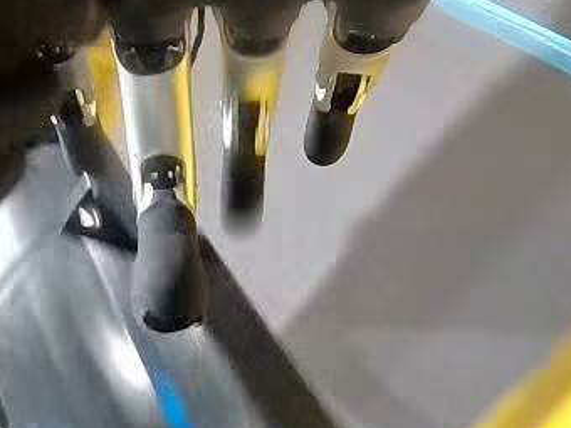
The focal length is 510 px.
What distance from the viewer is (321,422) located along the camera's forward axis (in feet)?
0.529

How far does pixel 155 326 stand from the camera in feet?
0.335

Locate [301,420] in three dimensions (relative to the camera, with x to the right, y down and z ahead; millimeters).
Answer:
(5, 67, 161)

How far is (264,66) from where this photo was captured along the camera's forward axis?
0.366ft

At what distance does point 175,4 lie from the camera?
0.067 meters

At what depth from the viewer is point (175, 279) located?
0.102m

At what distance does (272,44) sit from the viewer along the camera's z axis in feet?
0.343

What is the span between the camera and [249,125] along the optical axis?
13.2 cm

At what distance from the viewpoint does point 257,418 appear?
180 mm

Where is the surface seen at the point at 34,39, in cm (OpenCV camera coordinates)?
(-2.7, -1.9, 5.3)

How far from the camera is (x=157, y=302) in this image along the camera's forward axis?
10.0 centimetres
